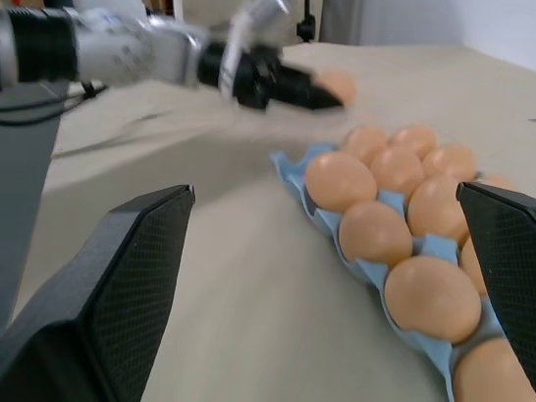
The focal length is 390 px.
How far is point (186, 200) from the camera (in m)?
0.095
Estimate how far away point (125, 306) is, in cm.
6.3
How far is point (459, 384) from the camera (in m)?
0.161
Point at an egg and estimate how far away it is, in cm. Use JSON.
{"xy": [433, 299], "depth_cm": 18.2}
